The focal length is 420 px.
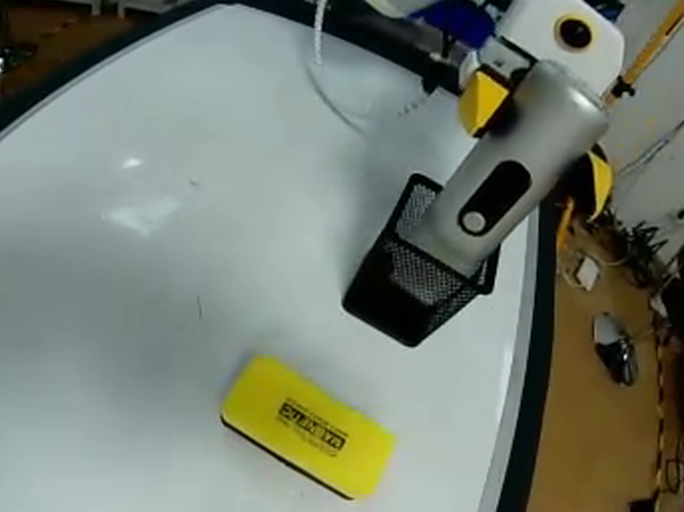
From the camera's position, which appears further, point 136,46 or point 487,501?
point 136,46

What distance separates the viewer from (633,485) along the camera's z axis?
1286mm

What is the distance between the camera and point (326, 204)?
394mm

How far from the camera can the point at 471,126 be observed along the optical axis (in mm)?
201

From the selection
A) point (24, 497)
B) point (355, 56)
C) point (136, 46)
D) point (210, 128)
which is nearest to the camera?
point (24, 497)

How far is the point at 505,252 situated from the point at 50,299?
1.446 feet

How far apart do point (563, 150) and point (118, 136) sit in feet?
1.257

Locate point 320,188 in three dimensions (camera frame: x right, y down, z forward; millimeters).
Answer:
(-20, -66, 406)

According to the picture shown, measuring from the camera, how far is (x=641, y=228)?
7.553ft

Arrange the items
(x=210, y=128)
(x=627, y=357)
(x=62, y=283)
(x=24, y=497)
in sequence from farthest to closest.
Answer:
(x=627, y=357) → (x=210, y=128) → (x=62, y=283) → (x=24, y=497)

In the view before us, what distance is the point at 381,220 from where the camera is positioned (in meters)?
0.406

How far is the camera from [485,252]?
10.15 inches

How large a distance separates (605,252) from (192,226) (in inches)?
97.10

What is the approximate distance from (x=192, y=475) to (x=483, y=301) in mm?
299

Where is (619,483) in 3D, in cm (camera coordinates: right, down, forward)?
(118.2, 84.5, 127.0)

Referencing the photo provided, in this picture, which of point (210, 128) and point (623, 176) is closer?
point (210, 128)

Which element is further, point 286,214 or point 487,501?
point 286,214

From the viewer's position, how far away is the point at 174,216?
0.334m

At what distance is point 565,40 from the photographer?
22.8 cm

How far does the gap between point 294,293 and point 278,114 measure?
23.8cm

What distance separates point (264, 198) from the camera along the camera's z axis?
376mm

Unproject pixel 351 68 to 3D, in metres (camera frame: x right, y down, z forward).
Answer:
(0.019, -0.283, 0.587)

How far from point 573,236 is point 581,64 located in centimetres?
214.6
